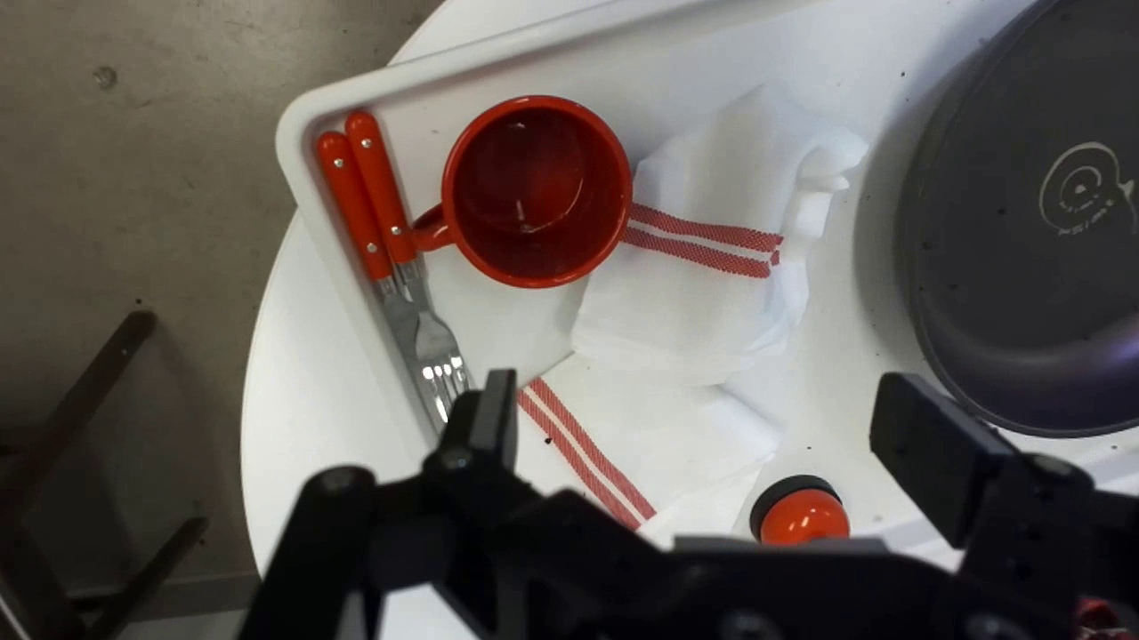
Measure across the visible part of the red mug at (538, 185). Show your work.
True size ~ 9.0 cm
Edges: (509, 284), (564, 99)
Apparent size = sqrt((564 - 509)**2 + (284 - 99)**2) = 193 px
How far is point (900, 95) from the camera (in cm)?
39.2
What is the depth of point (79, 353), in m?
1.188
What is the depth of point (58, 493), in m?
1.282
